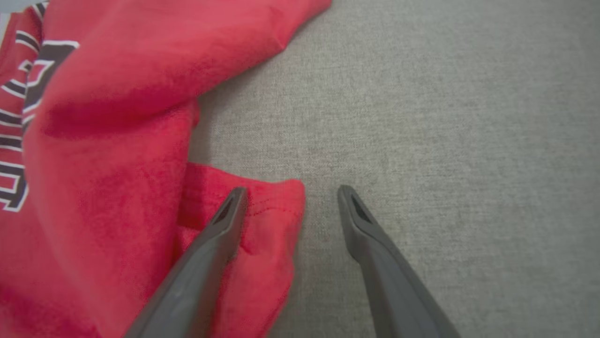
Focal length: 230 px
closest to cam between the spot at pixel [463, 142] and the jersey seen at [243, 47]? the spot at pixel [463, 142]
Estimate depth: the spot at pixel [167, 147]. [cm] 10.5 centimeters
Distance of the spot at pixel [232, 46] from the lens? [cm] 12.3 centimeters
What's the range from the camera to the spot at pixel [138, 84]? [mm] 97 millimeters
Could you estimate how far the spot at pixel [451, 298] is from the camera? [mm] 82 millimeters
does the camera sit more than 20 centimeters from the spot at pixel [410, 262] no
